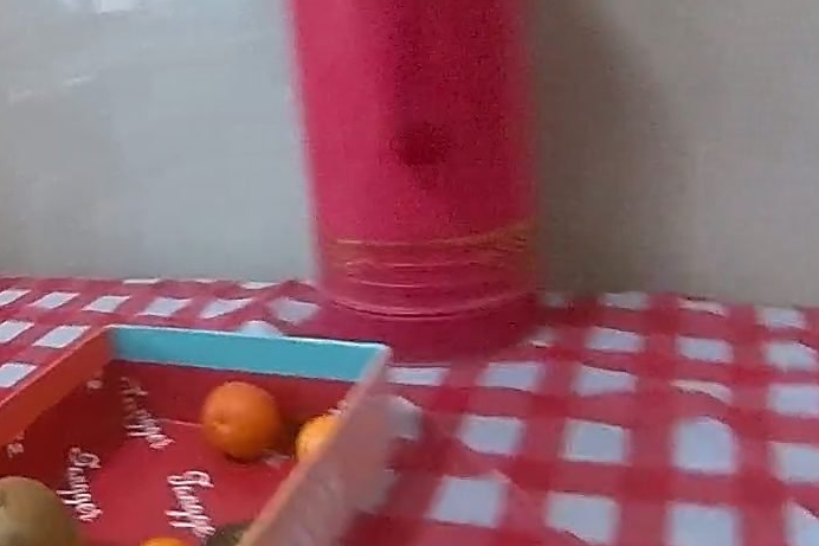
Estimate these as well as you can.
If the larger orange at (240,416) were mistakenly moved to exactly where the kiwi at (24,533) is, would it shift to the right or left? left
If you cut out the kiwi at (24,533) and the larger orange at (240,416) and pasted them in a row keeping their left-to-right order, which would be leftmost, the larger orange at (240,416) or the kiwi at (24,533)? the kiwi
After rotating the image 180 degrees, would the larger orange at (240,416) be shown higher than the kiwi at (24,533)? no
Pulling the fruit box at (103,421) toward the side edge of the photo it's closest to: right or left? left
